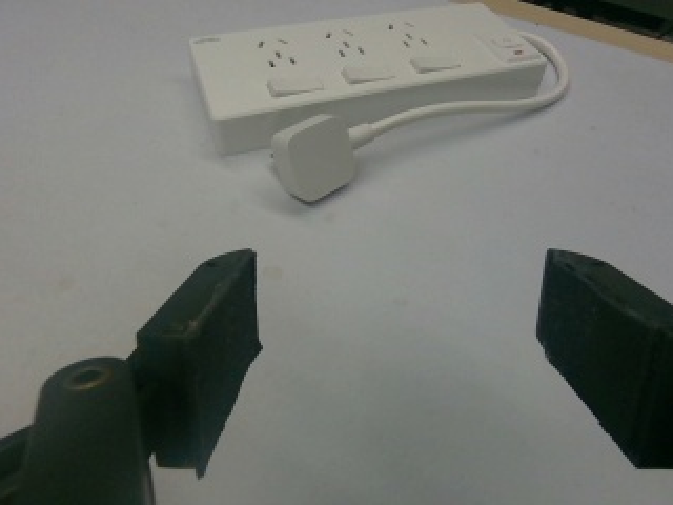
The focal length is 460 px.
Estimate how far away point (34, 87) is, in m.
0.281
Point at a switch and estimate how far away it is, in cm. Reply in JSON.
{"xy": [284, 87], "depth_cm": 25.1}
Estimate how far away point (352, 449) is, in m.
0.162
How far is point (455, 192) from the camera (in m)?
0.246
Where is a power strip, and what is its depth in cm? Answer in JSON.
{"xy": [358, 68], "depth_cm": 26.7}
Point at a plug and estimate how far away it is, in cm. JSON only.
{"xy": [316, 163], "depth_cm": 22.2}
